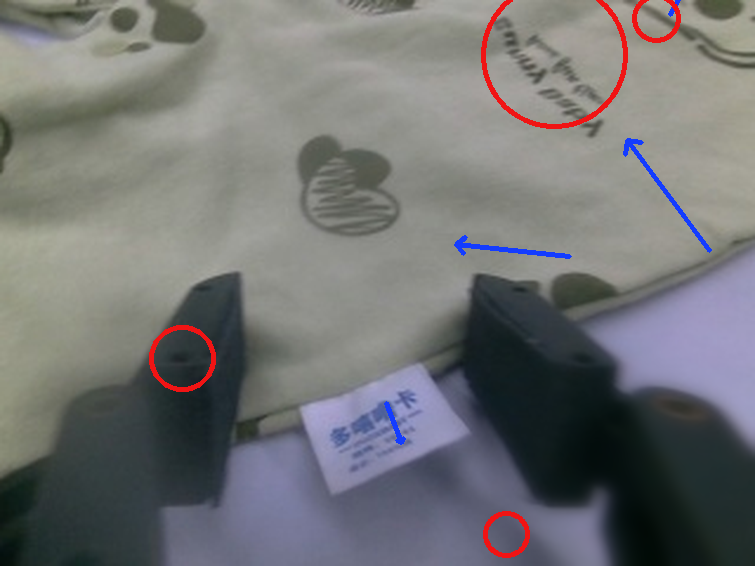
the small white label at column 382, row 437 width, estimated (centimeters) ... 1.4
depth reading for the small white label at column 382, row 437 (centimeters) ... 8.1
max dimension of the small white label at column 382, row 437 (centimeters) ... 2.3
